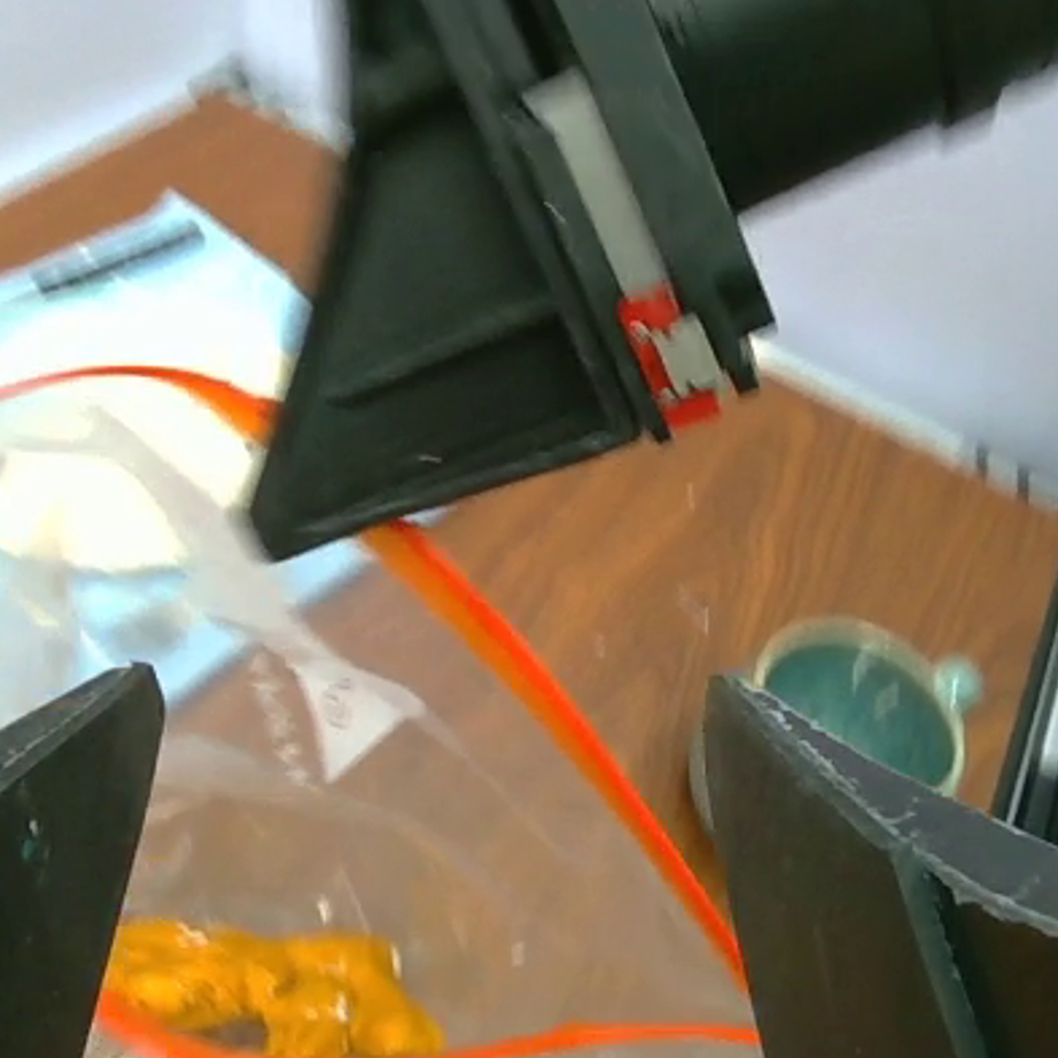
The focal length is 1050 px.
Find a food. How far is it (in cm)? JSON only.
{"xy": [327, 994], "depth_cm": 38.9}
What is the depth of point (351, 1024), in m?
0.39
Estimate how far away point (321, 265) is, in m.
0.17
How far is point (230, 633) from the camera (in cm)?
50.1
